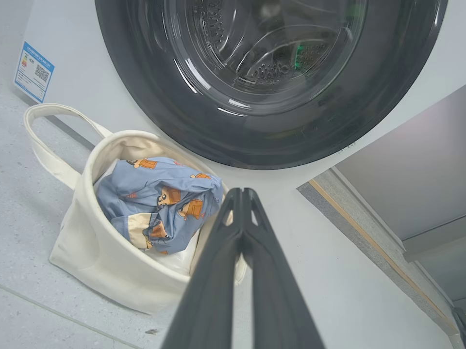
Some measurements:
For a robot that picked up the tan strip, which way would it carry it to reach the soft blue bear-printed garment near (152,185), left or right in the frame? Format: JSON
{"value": "left"}

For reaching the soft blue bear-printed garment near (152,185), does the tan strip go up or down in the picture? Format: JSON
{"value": "up"}

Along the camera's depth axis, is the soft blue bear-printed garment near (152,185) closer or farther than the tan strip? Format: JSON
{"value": "closer"}

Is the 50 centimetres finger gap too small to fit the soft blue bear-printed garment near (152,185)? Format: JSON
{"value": false}

